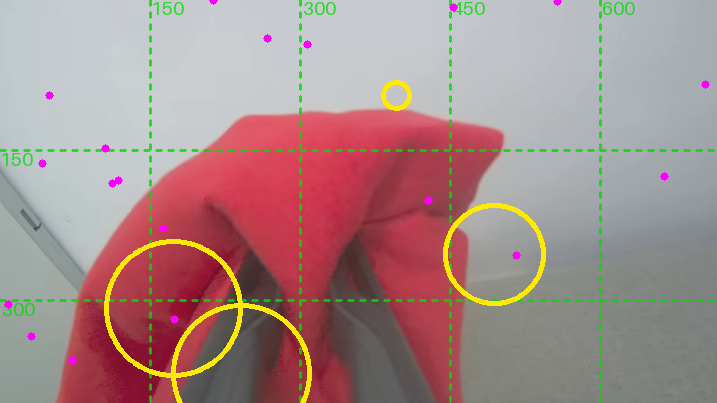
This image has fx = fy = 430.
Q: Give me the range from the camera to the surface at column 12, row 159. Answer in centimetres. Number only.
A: 48.5
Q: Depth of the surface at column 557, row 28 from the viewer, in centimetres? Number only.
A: 44.2
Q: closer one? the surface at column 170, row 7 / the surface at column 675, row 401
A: surface at column 675, row 401
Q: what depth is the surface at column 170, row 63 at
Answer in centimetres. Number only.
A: 47.0
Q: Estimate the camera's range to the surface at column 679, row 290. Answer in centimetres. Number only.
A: 41.2
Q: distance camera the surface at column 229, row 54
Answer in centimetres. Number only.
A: 46.3
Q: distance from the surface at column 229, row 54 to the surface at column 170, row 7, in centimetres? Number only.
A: 7.4
